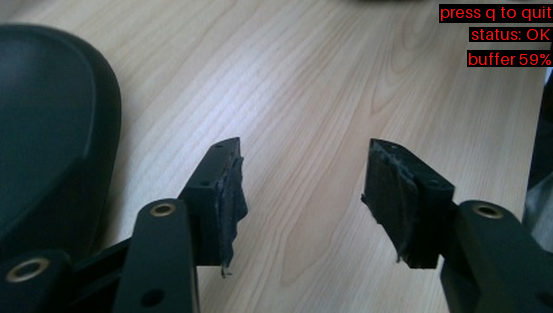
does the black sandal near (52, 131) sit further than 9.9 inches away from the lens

no

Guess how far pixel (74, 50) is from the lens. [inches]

5.4 inches

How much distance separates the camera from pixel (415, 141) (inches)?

7.9 inches

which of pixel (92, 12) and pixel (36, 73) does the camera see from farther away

pixel (92, 12)

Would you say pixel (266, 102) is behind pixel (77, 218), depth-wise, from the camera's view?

yes

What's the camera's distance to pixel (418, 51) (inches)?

9.3 inches

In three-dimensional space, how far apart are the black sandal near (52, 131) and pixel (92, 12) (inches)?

3.8 inches

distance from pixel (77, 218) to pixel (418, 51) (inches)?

10.2 inches

